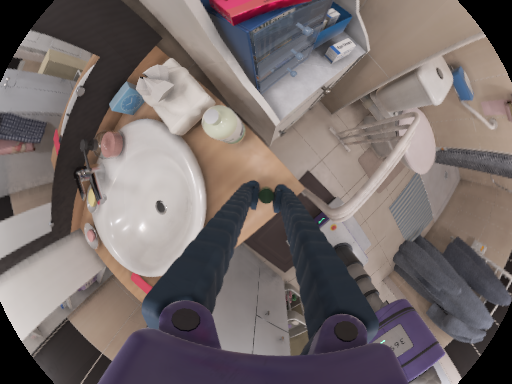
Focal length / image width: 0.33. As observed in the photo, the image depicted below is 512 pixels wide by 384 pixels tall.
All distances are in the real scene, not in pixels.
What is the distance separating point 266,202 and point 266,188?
25mm

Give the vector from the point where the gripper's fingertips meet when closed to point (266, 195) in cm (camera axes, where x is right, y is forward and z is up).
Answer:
(0.0, -0.4, 0.1)

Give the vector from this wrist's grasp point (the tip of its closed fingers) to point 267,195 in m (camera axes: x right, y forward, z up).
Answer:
(0.002, -0.004, 0.001)

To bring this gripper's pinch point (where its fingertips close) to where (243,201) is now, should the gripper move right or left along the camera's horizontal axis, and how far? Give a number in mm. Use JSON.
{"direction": "left", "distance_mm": 33}

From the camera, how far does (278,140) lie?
1129 millimetres

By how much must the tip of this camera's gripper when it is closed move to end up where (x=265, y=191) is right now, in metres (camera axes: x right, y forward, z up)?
(-0.002, -0.005, 0.008)

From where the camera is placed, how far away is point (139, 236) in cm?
52.7

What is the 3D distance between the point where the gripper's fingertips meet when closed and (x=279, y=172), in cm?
8.6

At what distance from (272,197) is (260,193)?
0.074 ft

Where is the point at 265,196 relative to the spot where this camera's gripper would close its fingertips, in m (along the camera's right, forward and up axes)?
(-0.002, -0.003, -0.001)

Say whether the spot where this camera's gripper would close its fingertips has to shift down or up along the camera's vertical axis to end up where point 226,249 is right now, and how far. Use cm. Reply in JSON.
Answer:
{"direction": "down", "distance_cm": 3.0}

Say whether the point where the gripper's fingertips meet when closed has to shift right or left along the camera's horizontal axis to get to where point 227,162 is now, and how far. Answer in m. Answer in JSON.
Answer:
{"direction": "left", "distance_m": 0.082}

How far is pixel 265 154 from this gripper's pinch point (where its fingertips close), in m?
0.104

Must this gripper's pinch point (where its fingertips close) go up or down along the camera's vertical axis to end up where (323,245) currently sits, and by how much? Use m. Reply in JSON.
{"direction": "down", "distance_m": 0.030}

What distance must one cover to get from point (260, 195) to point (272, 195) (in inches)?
0.84

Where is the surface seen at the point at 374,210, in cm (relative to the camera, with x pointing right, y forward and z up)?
(101.6, 118.4, -15.9)

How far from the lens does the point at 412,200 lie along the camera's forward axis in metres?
1.130

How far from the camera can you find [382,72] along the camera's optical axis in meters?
0.395

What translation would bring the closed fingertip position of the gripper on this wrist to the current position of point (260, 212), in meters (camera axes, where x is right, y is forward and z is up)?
(-0.008, 0.083, -0.040)

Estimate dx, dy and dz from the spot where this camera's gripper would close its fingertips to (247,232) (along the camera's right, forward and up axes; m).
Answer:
(-0.039, 0.096, -0.091)
